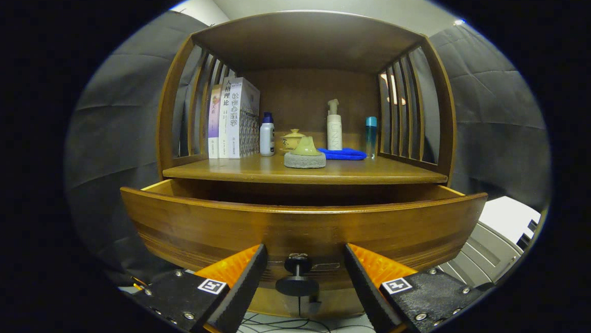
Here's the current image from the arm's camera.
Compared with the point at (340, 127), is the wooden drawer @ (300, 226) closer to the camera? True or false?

True

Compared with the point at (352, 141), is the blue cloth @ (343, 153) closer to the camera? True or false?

True

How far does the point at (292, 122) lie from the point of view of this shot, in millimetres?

About 557 millimetres from the camera.

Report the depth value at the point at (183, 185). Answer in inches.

Roughly 10.8 inches from the viewpoint.

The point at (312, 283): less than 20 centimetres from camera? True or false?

True

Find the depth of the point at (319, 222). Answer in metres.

I'd estimate 0.130 metres.

